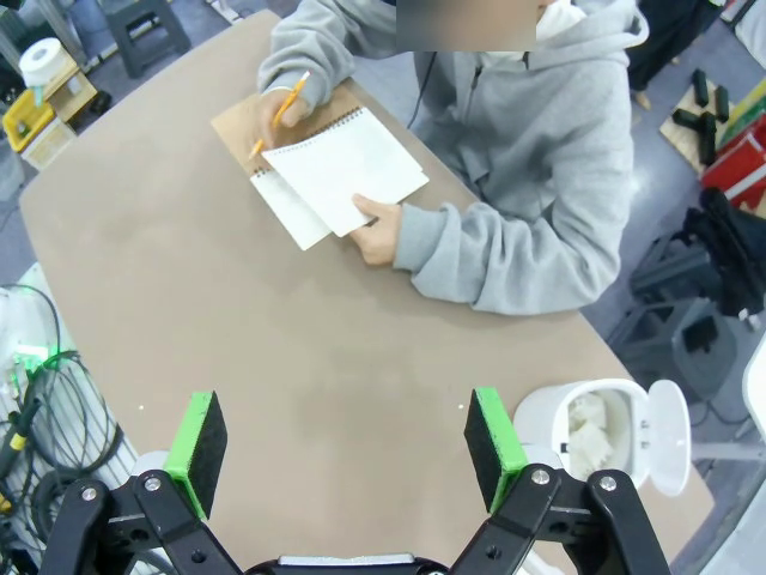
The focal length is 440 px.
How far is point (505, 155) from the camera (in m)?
0.641
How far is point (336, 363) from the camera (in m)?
0.544
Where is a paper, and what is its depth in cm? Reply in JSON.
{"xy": [306, 228], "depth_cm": 58.5}
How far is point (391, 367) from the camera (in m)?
0.545
